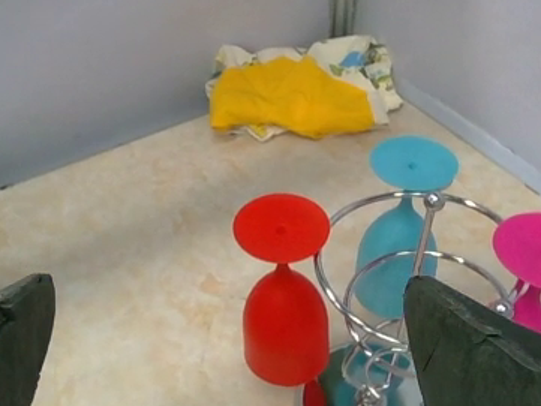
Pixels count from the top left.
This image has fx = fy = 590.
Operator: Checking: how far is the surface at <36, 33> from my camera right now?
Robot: It's roughly 32.2 inches from the lens.
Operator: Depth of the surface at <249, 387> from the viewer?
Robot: About 24.4 inches from the camera.
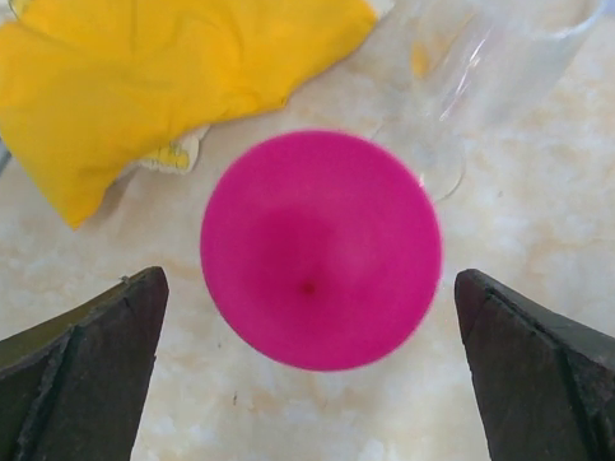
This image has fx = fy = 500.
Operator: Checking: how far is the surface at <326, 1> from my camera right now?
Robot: It's roughly 13.4 inches from the lens.
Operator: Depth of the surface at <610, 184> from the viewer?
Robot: About 14.1 inches from the camera.
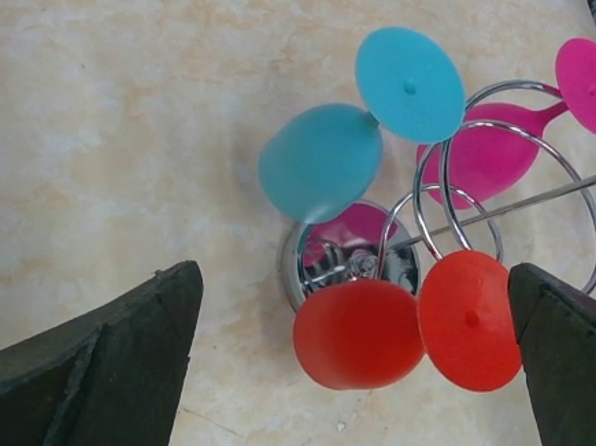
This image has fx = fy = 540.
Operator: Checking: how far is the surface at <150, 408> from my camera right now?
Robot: It's roughly 4.7 inches from the lens.
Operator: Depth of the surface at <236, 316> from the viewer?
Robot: About 18.7 inches from the camera.
